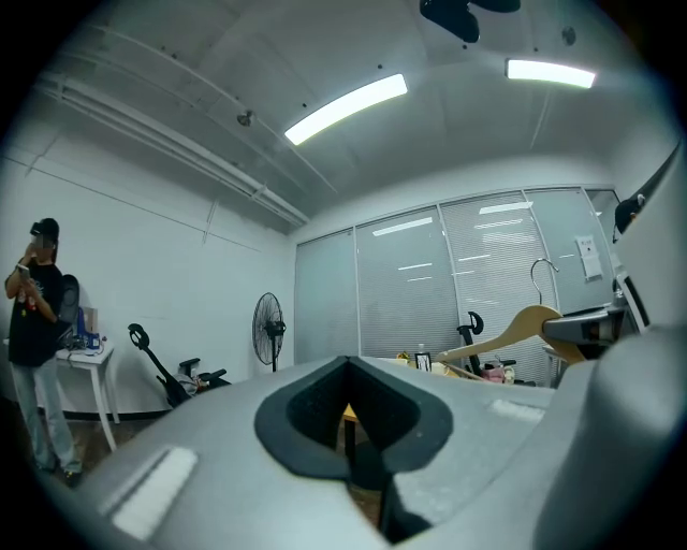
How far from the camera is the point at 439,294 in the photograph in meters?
1.455

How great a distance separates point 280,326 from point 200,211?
1682 millimetres

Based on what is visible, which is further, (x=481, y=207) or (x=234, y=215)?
(x=234, y=215)

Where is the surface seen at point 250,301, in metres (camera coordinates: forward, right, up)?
(1.912, -1.231, -0.322)

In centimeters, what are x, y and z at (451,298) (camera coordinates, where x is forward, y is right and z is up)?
(139.5, 101.9, -20.9)

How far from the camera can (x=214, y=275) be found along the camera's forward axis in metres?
1.568

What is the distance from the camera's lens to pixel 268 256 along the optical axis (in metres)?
2.281

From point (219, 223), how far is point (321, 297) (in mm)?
1630

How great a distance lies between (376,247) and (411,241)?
412mm

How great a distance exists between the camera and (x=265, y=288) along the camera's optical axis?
7.014ft

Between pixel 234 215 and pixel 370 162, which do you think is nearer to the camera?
pixel 234 215

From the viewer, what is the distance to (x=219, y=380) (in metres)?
1.167

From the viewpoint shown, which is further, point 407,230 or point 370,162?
point 370,162

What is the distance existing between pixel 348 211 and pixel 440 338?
190.9 centimetres

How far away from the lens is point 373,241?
190.7cm

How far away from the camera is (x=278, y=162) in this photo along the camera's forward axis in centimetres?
191.7

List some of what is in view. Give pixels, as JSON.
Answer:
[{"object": "hanger", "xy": [505, 336]}]

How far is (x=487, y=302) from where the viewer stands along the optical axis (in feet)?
3.992
